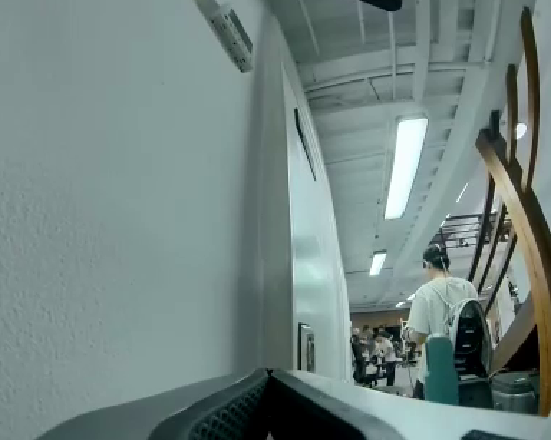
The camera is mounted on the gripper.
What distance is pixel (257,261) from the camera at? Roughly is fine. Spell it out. Twenty-one centimetres
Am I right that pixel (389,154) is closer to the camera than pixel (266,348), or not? No
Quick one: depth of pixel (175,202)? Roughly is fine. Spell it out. Twelve centimetres
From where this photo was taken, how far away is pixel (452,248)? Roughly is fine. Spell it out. Four hundred forty-three centimetres
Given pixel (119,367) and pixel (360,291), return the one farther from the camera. Pixel (360,291)
